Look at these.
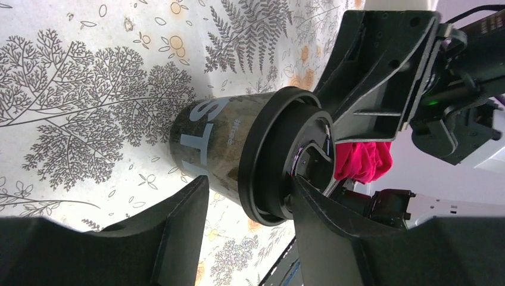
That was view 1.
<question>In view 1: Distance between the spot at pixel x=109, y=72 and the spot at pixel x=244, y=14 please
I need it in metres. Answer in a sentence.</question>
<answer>The segment joining the spot at pixel x=109, y=72 and the spot at pixel x=244, y=14 has a length of 0.14 m.</answer>
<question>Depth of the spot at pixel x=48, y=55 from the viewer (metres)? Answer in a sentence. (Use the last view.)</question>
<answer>Seen from the camera, the spot at pixel x=48, y=55 lies at a depth of 0.13 m.</answer>
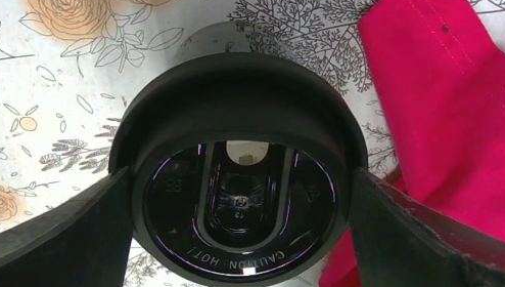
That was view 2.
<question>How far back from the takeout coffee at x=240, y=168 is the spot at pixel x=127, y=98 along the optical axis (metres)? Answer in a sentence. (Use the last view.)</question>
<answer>Taking the takeout coffee at x=240, y=168 as the reference, the spot at pixel x=127, y=98 is farther away by 0.10 m.</answer>
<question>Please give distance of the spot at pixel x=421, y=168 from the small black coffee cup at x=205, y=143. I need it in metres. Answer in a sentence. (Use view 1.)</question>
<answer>The actual distance between the spot at pixel x=421, y=168 and the small black coffee cup at x=205, y=143 is close to 0.78 m.</answer>
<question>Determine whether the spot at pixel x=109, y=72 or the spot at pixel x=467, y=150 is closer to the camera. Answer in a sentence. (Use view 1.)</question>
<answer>Comparing how far the spot at pixel x=109, y=72 and the spot at pixel x=467, y=150 are from the camera, the nearer is the spot at pixel x=109, y=72.</answer>
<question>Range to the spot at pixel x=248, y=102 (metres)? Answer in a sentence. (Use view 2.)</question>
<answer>Relative to the camera, the spot at pixel x=248, y=102 sits at a depth of 0.13 m.</answer>
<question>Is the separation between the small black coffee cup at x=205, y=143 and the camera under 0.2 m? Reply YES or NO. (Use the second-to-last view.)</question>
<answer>YES</answer>
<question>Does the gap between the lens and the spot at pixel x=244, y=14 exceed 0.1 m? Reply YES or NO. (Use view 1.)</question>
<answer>YES</answer>
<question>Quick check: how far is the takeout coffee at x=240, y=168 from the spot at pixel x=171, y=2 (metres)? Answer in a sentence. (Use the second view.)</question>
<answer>The vector from the takeout coffee at x=240, y=168 to the spot at pixel x=171, y=2 has a length of 0.11 m.</answer>
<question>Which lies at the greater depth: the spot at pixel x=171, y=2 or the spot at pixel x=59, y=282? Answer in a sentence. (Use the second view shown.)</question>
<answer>Of the two, the spot at pixel x=171, y=2 and the spot at pixel x=59, y=282, the farther is the spot at pixel x=171, y=2.</answer>
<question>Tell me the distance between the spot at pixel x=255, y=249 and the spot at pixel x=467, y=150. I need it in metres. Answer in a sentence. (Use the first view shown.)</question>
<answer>In the real scene, the spot at pixel x=255, y=249 and the spot at pixel x=467, y=150 are separated by 0.28 m, point to point.</answer>
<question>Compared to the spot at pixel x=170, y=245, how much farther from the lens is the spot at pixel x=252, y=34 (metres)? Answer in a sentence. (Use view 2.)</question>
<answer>The camera's distance to the spot at pixel x=252, y=34 is greater than its distance to the spot at pixel x=170, y=245 by 0.08 m.</answer>
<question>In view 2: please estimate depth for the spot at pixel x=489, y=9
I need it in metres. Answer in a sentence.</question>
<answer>The scene depth at the spot at pixel x=489, y=9 is 0.22 m.</answer>
